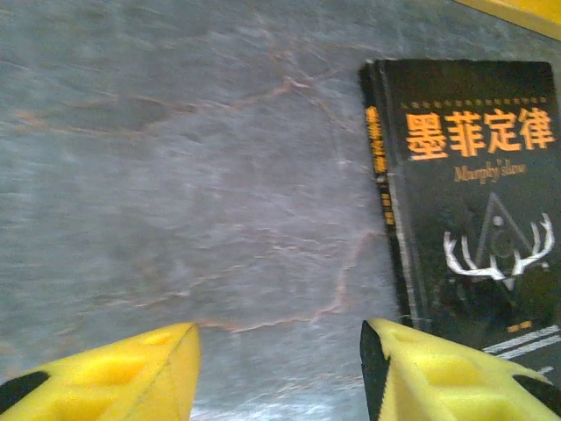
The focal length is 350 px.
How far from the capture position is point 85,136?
148 millimetres

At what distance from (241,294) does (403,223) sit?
0.315ft

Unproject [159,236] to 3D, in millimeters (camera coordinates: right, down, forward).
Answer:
(-52, 11, 155)

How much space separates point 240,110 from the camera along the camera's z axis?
175 mm

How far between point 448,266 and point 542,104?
0.446ft

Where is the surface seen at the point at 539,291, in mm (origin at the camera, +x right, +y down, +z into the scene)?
(165, 50, 214)

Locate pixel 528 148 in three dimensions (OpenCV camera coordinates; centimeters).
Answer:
(16.4, -4.1, 22.3)

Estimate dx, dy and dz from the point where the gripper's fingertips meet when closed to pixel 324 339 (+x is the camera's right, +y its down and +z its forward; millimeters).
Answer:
(24, 32, 84)

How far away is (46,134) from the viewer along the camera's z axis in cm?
14.3

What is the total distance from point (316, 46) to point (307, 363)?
0.565 feet

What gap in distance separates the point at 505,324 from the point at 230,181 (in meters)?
0.18

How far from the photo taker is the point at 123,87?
15.6cm

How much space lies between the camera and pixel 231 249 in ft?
0.54

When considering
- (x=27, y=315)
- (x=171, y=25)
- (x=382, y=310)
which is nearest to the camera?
(x=27, y=315)

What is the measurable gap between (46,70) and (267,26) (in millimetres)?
109

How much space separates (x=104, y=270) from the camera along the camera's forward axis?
0.14 m

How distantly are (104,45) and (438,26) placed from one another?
20.9cm

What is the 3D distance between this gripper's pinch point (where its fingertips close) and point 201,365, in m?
0.08

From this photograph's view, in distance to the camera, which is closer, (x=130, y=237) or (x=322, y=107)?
(x=130, y=237)

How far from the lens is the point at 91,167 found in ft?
0.48

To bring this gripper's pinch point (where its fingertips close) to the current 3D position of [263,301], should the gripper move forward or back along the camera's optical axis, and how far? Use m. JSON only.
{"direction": "forward", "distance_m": 0.075}

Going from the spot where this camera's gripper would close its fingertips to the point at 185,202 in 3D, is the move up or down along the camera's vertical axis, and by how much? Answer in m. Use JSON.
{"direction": "up", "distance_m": 0.039}

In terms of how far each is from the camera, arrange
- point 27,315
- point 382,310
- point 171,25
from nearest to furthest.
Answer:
point 27,315
point 171,25
point 382,310

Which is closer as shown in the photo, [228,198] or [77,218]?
[77,218]

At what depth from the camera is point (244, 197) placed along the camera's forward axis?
17.0 cm

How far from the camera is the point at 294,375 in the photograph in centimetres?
17.0

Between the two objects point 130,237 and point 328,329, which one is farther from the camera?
point 328,329
